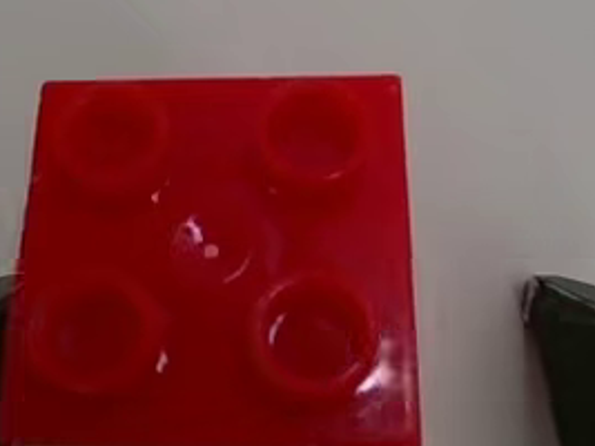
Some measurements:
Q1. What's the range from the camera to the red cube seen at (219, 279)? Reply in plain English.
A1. Looks like 7.7 centimetres.

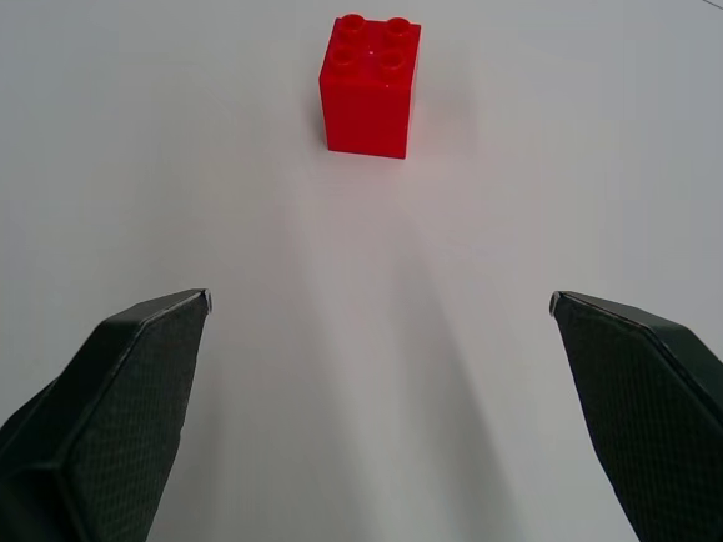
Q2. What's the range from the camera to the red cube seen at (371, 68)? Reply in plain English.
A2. Looks like 16.1 centimetres.

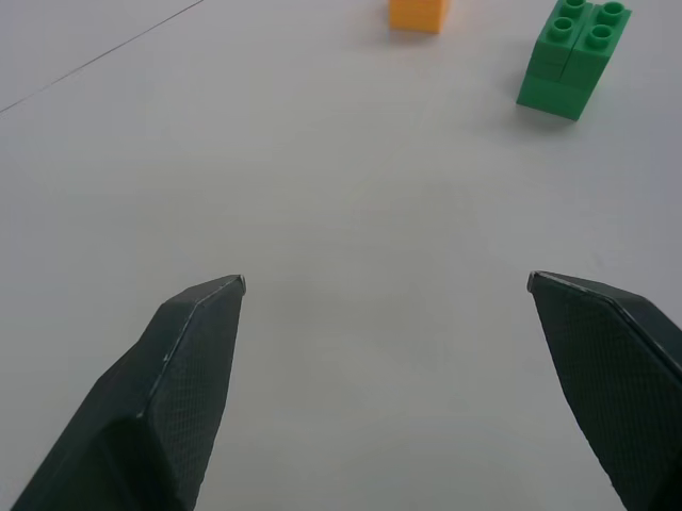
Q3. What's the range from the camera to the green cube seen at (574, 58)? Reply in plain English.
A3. Looks like 17.9 centimetres.

